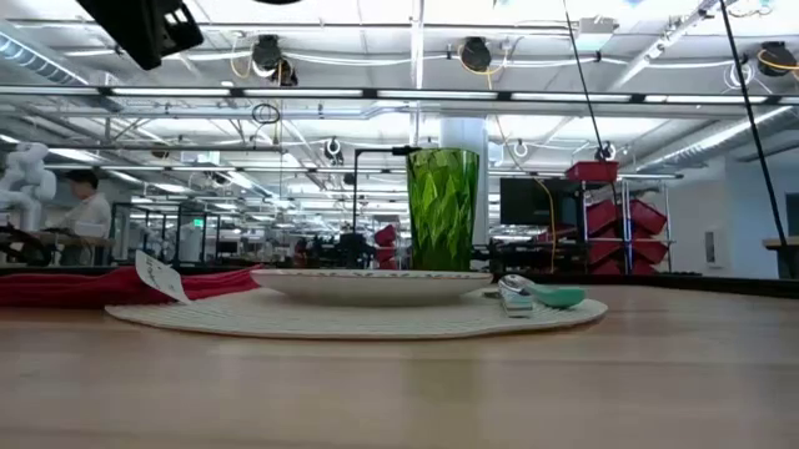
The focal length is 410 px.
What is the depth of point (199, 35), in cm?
34.8
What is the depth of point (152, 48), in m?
0.252
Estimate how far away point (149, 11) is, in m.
0.266
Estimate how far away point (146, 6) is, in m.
0.267
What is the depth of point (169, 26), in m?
0.347
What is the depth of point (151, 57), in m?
0.252
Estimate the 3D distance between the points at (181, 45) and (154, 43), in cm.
10.9
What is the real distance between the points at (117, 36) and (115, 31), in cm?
0.3
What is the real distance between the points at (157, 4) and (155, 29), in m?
0.030
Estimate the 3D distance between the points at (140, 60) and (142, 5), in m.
0.036
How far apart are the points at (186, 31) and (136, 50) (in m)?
0.124
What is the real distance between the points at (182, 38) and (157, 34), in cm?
9.8
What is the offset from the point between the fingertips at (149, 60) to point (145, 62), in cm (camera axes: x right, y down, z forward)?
-0.1, 0.2, -0.2
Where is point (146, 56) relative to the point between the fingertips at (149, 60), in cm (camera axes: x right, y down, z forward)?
0.1, -0.1, -0.4
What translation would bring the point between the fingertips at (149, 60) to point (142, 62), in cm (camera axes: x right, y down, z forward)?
-0.2, 0.3, -0.3
